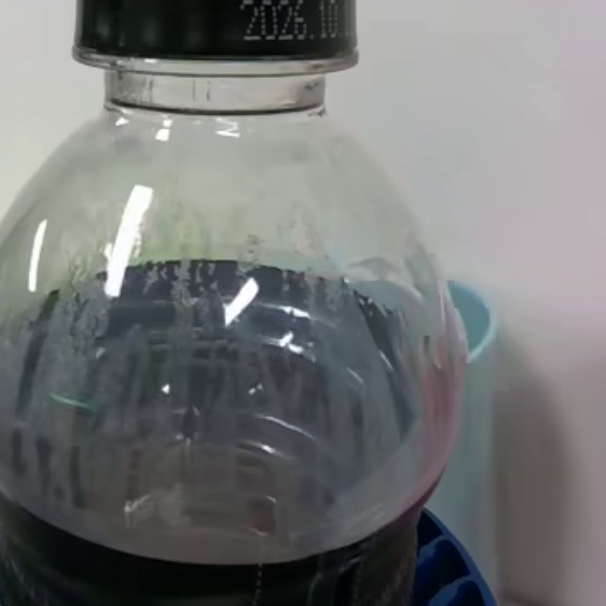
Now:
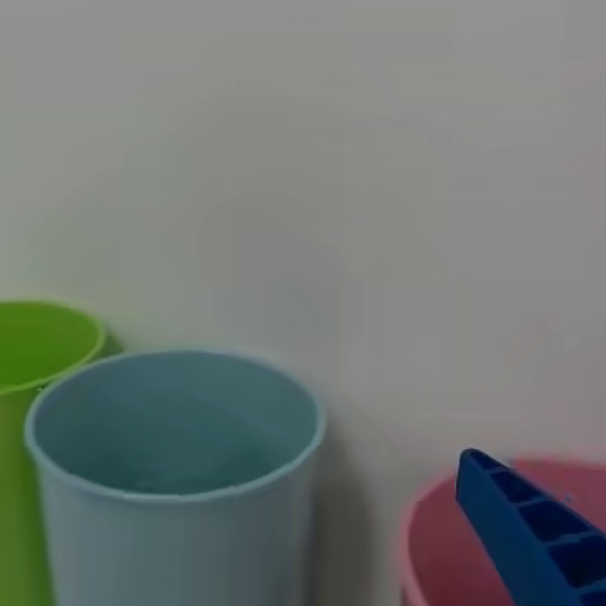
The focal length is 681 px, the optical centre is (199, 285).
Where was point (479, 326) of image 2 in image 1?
out of view
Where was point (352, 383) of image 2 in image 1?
[513, 274]
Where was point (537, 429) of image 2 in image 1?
out of view
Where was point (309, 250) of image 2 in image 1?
[442, 133]
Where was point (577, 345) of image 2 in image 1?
out of view
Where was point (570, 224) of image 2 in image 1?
out of view
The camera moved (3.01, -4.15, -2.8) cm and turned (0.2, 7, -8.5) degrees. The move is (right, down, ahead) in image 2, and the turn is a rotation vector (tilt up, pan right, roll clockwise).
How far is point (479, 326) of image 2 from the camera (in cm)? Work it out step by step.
Match in image 1: out of view, so can't triangulate
Depth by eye ≈ 35.2 cm
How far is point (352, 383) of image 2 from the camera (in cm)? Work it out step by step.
Match in image 1: (513, 274)
Lens distortion: small
Corrected for the turn = (513, 274) rotated by (-0.2, -7, 8.5) degrees = (415, 315)
Shift in y = 315 - 383 = -68 px
Pixels from centre = 315 - 285 = 30 px
Depth = (focal length × move down - pixels from centre × move ahead) / shift = (681 × (-4.15) - 30 × (-2.8)) / (-68) = (-2826.15 - (-84)) / (-68) = -2742.15 / (-68) = 40.3 cm
